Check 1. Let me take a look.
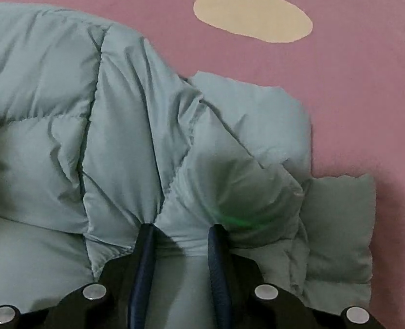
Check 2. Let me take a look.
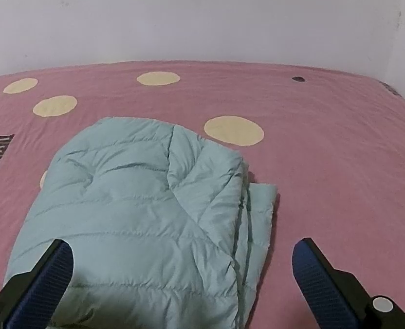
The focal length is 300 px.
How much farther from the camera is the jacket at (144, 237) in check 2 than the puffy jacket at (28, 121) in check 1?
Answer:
13.3 centimetres.
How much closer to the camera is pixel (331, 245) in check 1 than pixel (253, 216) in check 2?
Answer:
21.8 centimetres.
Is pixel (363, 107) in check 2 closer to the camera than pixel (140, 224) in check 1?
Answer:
Nope.
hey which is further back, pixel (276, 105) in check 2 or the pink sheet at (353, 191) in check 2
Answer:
Pixel (276, 105) in check 2.
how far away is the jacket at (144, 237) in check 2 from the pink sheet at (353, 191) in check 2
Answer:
33.0 centimetres.
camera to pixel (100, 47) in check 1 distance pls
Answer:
11.0 centimetres.
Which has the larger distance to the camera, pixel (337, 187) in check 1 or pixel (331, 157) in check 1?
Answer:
Pixel (331, 157) in check 1.
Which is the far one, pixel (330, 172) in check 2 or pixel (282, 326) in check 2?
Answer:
Pixel (330, 172) in check 2.
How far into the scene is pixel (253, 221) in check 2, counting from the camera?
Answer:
32.1 centimetres.
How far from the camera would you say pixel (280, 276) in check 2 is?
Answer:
29.9 centimetres.
